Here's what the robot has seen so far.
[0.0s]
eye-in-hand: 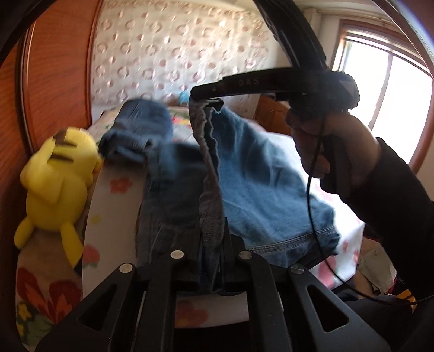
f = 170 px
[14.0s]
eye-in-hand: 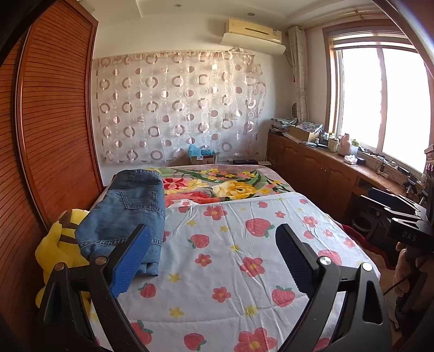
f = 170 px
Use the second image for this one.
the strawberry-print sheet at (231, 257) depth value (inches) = 13.7
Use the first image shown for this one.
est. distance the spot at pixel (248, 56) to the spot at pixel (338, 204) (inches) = 80.3
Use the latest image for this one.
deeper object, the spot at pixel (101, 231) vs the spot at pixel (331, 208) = spot at pixel (331, 208)
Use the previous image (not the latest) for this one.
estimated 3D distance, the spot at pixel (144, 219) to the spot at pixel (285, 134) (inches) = 73.2
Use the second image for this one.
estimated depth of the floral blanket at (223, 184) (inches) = 48.3
